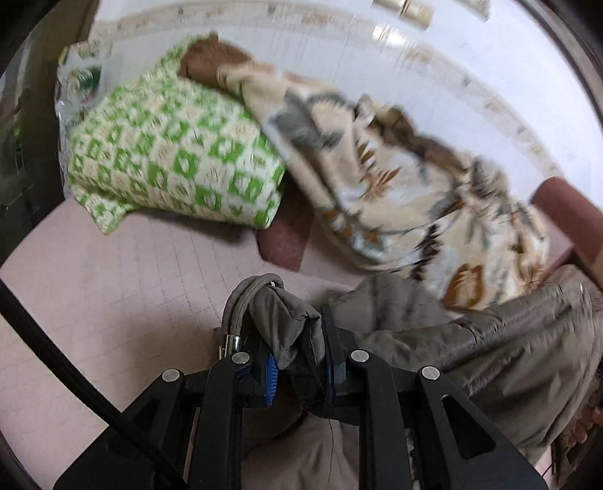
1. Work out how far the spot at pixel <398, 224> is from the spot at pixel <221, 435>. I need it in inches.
About 16.2 inches
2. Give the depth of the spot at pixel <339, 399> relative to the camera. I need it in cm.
About 6.4 centimetres
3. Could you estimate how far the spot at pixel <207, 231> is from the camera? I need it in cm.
About 41.7 centimetres
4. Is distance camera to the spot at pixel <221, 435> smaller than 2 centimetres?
No
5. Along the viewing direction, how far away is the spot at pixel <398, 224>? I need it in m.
About 0.390 metres
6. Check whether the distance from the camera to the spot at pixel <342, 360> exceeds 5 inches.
No
